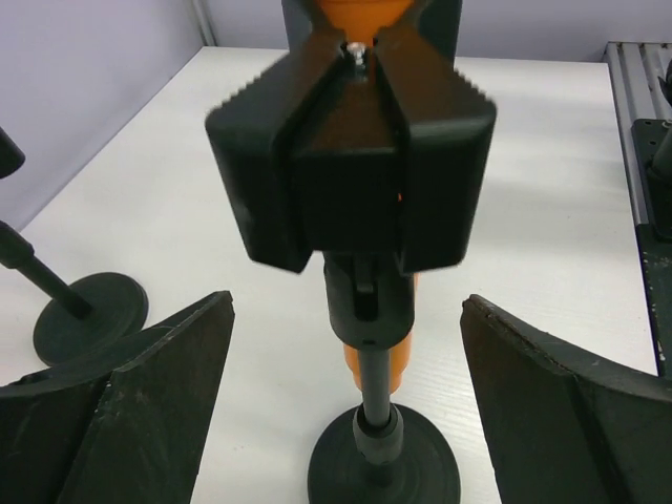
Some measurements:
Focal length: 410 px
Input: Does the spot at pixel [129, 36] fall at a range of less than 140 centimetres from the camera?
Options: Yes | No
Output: Yes
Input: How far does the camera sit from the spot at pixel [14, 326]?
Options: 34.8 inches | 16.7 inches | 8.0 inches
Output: 16.7 inches
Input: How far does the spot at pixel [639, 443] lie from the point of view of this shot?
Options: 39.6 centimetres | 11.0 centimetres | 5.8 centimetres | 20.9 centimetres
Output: 5.8 centimetres
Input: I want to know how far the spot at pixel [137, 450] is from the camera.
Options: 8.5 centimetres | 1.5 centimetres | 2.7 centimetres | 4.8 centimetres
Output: 8.5 centimetres
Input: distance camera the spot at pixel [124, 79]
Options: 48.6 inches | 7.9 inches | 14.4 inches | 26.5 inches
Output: 26.5 inches
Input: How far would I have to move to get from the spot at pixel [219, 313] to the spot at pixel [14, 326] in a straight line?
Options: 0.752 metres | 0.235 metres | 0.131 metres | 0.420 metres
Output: 0.420 metres
